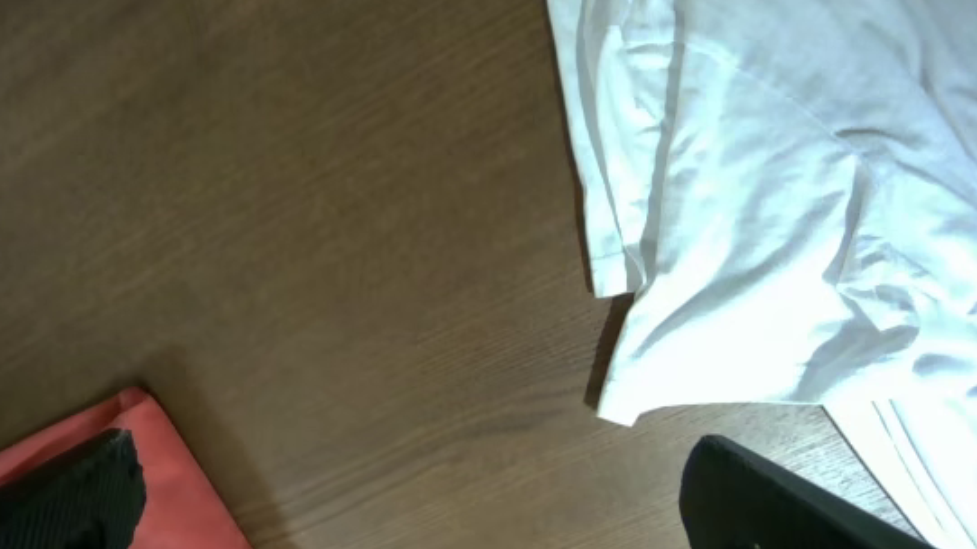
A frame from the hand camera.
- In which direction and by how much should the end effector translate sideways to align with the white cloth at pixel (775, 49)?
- 176 millimetres to the right, roughly.
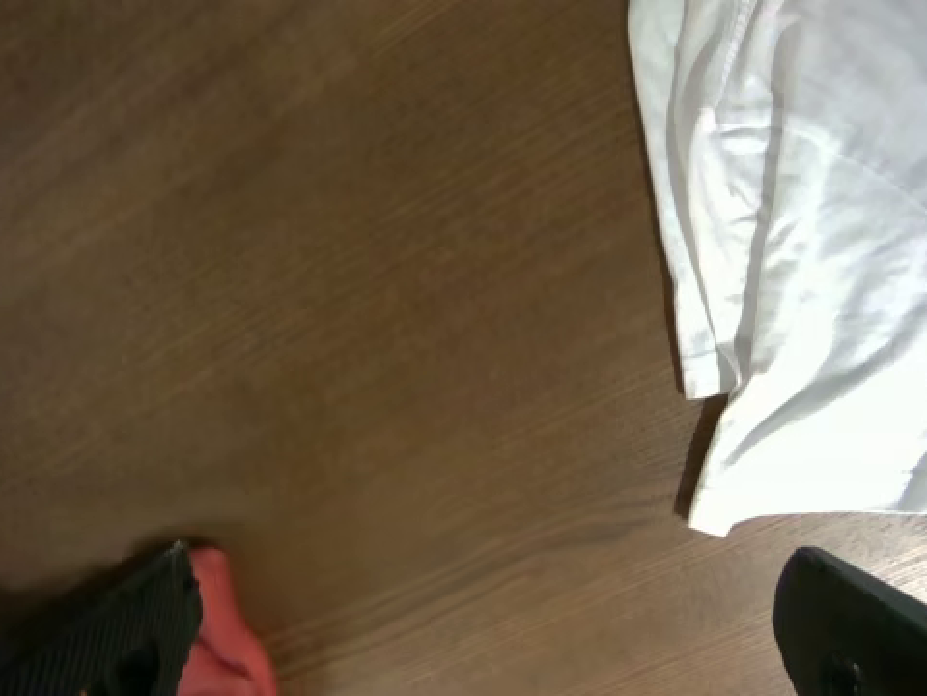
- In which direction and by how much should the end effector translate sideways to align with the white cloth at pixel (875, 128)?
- 176 millimetres to the right, roughly.
